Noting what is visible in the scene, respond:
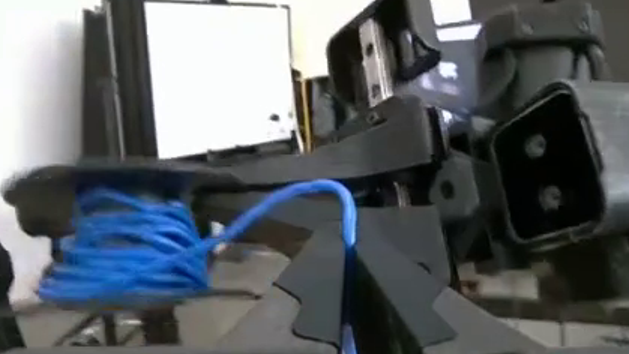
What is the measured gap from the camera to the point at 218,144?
298.6cm

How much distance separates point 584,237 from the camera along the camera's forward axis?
155 mm

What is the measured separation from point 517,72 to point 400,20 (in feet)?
0.185

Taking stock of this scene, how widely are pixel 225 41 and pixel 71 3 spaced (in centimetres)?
94.3

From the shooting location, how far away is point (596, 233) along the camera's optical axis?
0.151 metres

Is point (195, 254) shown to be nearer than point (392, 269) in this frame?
No

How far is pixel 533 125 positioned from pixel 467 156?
0.079ft

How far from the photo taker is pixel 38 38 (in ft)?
8.722

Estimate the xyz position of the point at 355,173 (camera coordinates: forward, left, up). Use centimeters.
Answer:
(16.5, -1.4, 0.1)

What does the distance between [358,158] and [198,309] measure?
2.847 m

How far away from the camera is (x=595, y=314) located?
0.564 feet

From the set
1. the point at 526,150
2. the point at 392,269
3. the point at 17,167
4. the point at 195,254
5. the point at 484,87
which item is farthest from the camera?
the point at 17,167

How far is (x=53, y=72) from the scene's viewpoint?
2748 mm

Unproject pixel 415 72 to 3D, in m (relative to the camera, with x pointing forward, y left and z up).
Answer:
(0.214, -0.044, 0.046)

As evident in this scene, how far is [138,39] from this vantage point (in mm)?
579

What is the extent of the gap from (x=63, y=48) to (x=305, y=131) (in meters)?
1.585

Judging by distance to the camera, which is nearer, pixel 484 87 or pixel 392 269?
pixel 392 269

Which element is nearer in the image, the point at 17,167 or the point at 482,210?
the point at 482,210

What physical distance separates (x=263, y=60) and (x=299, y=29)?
41.8 centimetres

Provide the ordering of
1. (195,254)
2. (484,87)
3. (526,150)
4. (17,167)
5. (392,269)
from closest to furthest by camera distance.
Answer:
(392,269) → (195,254) → (526,150) → (484,87) → (17,167)

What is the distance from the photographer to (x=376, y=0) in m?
0.215

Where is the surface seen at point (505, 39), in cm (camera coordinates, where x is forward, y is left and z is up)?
(21.2, -8.3, 6.0)

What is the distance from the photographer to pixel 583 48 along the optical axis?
0.221 meters
